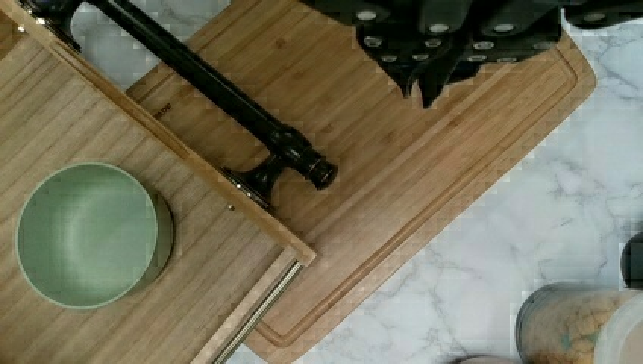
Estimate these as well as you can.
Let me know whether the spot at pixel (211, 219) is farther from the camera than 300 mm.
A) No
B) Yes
B)
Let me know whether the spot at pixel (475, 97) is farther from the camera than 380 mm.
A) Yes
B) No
A)
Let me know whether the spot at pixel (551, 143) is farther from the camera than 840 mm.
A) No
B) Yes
A)
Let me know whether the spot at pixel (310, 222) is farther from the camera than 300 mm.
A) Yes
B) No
A)
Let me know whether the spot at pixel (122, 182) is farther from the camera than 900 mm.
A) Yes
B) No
B)
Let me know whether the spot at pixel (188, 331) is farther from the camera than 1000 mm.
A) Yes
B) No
B)
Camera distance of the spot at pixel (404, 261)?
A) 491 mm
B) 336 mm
A)
